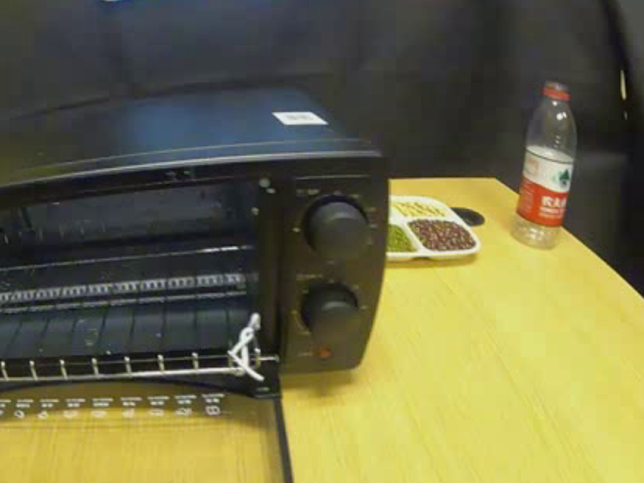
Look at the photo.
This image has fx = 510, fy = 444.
[request] camera to the wooden table at (527,429) longer than camera to the spot at (226,27)?
(A) Yes
(B) No
[reply] B
[request] Report the depth value at the rack at (106,366).
(A) 25.5 in
(B) 3.0 in
(C) 12.4 in
(D) 6.1 in
[reply] C
[request] which of the spot at (485,167) and the oven at (122,242) does the camera see from farther away
(A) the oven at (122,242)
(B) the spot at (485,167)
[reply] B
[request] Quick one: the spot at (284,357) or the spot at (183,186), which is farther out from the camera?
(A) the spot at (183,186)
(B) the spot at (284,357)
[reply] B
